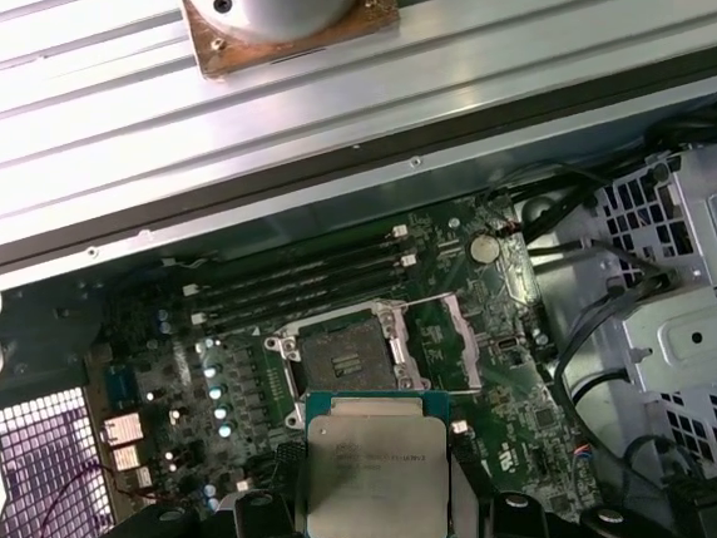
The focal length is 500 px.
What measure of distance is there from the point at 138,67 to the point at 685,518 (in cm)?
47.4

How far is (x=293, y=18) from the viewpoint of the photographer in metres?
0.349

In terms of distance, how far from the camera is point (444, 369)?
1.132ft

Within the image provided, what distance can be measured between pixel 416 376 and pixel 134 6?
1.166ft

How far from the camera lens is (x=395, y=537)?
0.490ft

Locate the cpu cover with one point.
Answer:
(468, 346)

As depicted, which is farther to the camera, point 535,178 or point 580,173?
point 535,178

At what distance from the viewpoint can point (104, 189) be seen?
0.375 meters

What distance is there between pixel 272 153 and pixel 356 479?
0.913 ft

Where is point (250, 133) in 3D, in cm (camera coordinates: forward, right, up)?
(37.8, -8.3, 10.3)

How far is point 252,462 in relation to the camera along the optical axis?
0.337 metres

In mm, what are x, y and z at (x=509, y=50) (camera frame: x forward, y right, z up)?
(379, 115, 166)

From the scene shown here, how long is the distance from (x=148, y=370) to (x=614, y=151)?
1.173ft

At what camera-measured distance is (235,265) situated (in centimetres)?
34.8

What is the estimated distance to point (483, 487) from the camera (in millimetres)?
123

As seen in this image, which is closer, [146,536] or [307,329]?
[146,536]

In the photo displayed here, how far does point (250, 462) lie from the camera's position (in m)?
0.337
